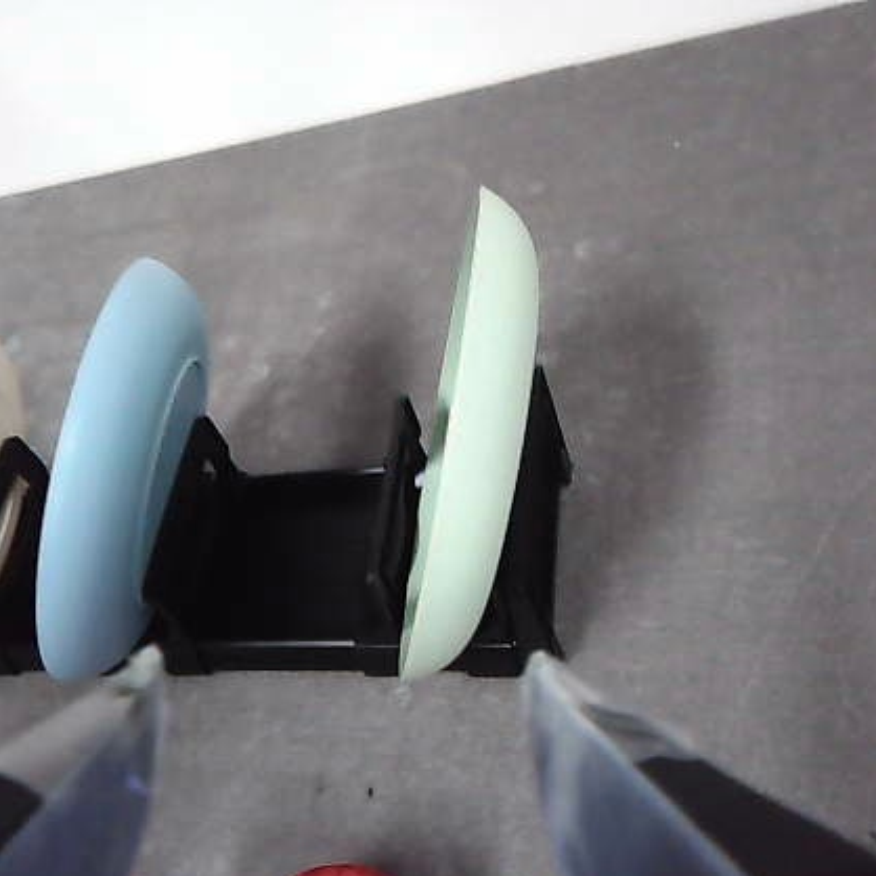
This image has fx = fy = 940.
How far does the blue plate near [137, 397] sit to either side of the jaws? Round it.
3 in left.

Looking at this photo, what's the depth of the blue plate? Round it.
~14 in.

